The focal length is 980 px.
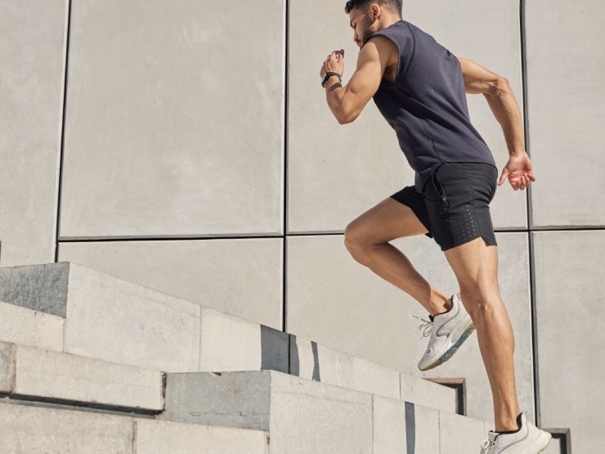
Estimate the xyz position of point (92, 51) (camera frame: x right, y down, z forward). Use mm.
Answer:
(-1466, -1224, 6893)

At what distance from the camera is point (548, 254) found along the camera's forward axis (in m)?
6.10

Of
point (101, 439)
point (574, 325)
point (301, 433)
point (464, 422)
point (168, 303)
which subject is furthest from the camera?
point (574, 325)

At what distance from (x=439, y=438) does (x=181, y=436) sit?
6.23ft

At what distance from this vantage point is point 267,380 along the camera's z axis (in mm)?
2874

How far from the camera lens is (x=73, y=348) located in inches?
124

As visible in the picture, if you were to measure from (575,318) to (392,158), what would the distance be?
155 cm

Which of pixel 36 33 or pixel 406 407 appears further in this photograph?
pixel 36 33

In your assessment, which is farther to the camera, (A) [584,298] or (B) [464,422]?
(A) [584,298]

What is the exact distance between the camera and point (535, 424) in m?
5.96

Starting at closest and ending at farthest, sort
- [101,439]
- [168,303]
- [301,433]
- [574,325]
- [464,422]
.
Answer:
1. [101,439]
2. [301,433]
3. [168,303]
4. [464,422]
5. [574,325]

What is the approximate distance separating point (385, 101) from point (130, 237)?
3224 mm

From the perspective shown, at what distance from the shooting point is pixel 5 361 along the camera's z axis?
2.39m

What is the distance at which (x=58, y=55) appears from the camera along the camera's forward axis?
693cm

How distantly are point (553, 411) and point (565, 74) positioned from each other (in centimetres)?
213

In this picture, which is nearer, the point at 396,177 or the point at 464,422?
the point at 464,422

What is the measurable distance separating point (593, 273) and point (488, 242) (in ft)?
9.04

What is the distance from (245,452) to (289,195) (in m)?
3.82

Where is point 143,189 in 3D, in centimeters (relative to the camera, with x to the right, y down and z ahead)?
(-107, -25, 663)

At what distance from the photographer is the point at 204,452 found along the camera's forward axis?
2613mm

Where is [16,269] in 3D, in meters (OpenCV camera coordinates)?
(-0.98, 0.15, 3.37)

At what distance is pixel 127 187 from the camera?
6.65 metres

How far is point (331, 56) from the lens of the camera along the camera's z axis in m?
3.69
